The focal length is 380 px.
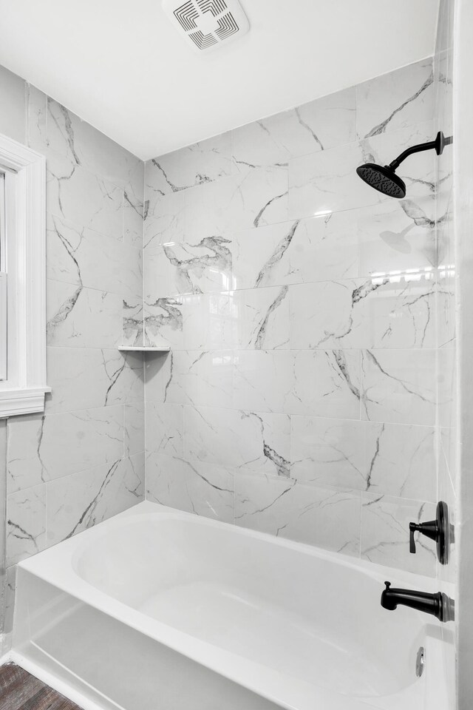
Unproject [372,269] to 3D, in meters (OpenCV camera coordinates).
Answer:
(0.57, -0.36, 1.59)

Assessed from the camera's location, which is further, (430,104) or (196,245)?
(196,245)

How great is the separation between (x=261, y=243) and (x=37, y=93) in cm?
119

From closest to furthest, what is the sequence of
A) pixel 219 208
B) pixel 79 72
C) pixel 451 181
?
pixel 451 181 < pixel 79 72 < pixel 219 208

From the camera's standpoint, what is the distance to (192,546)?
2018mm

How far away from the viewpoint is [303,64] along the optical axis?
5.04 feet

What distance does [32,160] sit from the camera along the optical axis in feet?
5.39

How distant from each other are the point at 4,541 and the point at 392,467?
1.64 meters

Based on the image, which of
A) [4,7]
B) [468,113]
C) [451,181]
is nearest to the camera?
[468,113]

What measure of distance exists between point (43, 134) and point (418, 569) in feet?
8.09

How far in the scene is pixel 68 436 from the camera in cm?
183

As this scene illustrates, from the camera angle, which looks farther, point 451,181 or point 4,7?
point 4,7

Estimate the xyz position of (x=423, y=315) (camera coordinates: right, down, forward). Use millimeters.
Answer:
(741, -156, 1490)

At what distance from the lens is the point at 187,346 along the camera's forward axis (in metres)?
2.11

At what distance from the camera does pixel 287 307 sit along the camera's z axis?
5.87 feet

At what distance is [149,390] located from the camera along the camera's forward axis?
7.46ft

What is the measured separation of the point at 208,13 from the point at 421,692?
2.16m

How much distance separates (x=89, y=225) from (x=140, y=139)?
578 mm

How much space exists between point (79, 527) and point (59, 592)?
0.43 m

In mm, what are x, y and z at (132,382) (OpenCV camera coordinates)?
(-606, 162, 2201)

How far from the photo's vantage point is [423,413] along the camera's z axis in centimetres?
149

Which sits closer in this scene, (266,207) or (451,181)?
(451,181)

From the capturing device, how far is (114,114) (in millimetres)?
1856
